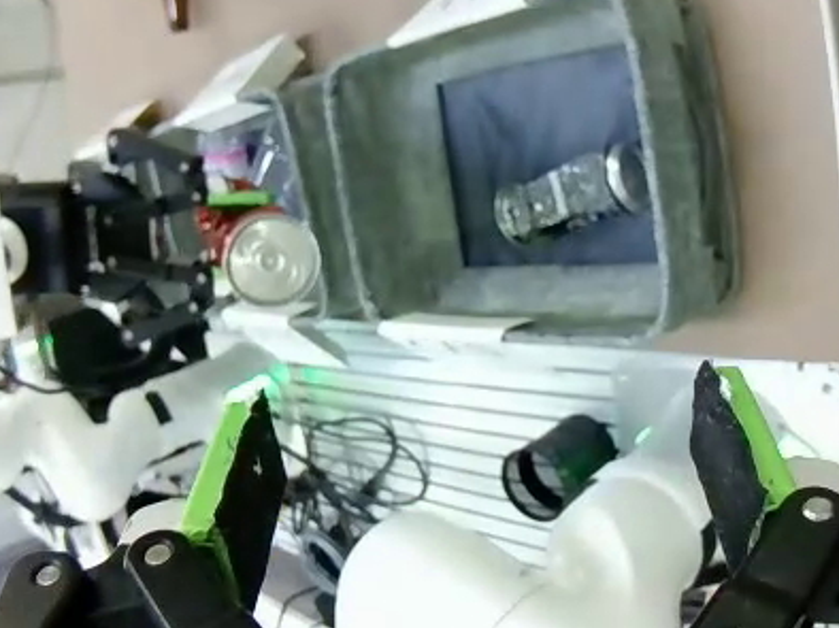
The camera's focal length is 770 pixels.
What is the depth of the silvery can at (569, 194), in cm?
56.5
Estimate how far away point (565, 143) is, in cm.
58.8
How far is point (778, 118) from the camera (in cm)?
47.7
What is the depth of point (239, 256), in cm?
41.9
